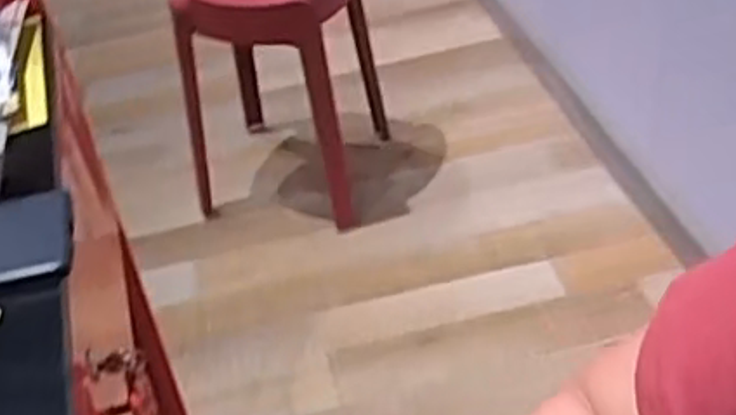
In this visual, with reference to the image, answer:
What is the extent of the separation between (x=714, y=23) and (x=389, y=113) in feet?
2.20

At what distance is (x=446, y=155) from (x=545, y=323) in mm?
392

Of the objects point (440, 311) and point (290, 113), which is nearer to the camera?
point (440, 311)

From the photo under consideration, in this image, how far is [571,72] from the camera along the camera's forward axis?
1.68m

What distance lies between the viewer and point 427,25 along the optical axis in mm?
1994

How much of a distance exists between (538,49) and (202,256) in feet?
2.28

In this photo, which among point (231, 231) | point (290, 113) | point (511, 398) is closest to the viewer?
point (511, 398)

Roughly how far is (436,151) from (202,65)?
47.1cm

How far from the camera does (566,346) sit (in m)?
1.41

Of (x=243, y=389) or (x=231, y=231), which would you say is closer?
(x=243, y=389)

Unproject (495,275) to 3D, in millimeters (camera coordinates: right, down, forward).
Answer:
(191, 102, 1502)

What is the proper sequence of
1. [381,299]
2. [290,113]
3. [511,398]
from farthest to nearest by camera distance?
1. [290,113]
2. [381,299]
3. [511,398]

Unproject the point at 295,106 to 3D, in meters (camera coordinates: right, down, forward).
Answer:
(-0.136, -0.189, 1.825)

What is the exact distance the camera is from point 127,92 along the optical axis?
198.3 cm

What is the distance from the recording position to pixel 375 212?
5.546ft

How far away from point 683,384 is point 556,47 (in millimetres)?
1426

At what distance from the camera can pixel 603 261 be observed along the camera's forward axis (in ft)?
4.90

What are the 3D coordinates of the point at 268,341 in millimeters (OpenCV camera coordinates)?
(-150, 200, 1454)

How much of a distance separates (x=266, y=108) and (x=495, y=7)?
55.8cm

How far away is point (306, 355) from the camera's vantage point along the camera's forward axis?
1429 mm

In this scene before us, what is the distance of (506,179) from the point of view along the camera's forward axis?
164.3cm

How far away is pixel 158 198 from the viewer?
1.81m

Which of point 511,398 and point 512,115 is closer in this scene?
point 511,398
